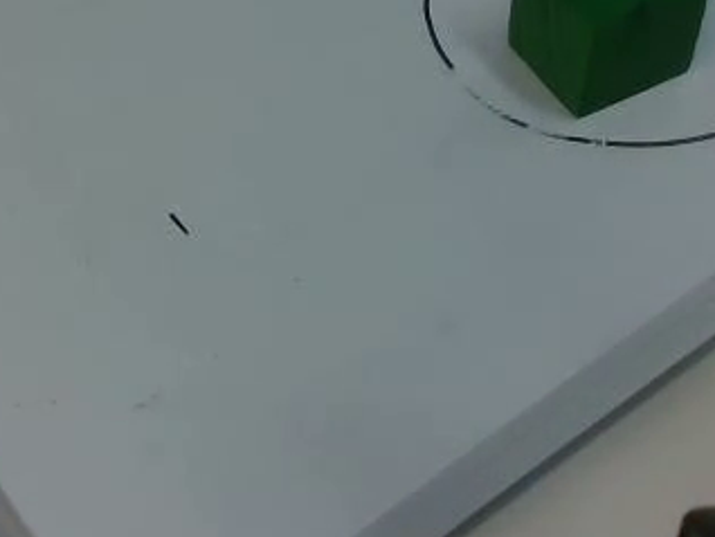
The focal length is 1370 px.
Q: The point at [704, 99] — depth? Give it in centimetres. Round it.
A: From the viewpoint of this photo, the point at [704, 99] is 53 centimeters away.
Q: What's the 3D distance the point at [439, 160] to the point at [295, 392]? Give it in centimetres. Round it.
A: The 3D distance between the point at [439, 160] and the point at [295, 392] comes to 11 centimeters.
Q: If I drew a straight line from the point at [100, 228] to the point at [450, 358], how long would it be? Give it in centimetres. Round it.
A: The direct distance between the point at [100, 228] and the point at [450, 358] works out to 14 centimeters.
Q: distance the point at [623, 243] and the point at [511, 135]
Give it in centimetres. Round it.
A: Taking depth into account, the point at [623, 243] and the point at [511, 135] are 6 centimeters apart.
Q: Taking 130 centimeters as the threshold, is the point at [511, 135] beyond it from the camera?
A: no
